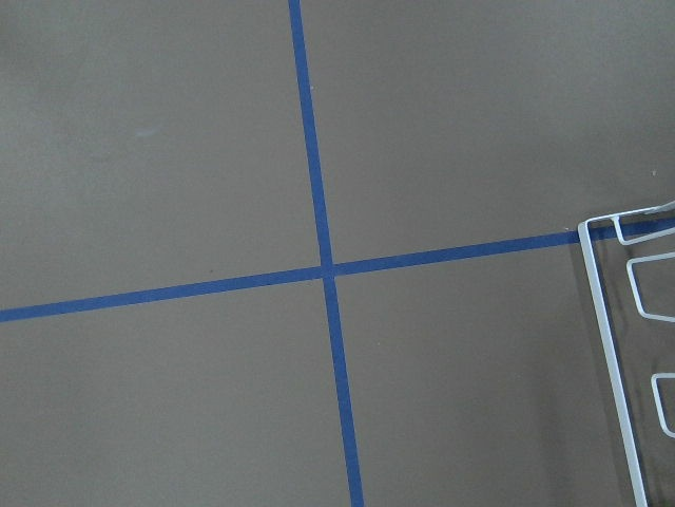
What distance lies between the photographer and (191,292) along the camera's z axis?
420 millimetres

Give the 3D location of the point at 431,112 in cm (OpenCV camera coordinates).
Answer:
(8.2, -12.4, 42.5)

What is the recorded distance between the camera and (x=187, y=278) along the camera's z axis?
421 mm

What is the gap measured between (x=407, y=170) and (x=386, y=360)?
161 mm

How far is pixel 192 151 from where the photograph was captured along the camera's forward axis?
435 millimetres

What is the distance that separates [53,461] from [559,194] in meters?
0.48

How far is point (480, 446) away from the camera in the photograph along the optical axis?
15.30 inches

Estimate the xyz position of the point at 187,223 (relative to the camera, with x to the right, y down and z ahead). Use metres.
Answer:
(-0.131, -0.028, 0.427)

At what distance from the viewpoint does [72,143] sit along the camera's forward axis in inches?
17.47

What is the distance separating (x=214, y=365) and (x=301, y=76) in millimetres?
263

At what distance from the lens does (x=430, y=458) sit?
0.39m

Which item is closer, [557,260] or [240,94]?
[557,260]

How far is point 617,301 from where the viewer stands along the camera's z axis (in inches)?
15.52

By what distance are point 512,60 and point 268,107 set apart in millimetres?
217

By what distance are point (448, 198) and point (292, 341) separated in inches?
7.03

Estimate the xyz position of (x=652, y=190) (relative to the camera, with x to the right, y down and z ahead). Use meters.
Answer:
(0.261, -0.054, 0.404)

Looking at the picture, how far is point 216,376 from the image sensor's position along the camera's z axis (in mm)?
409

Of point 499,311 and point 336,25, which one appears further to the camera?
point 336,25

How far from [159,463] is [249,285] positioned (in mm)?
163

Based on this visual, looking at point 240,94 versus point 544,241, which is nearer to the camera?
point 544,241

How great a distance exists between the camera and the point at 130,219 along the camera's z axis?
16.97 inches
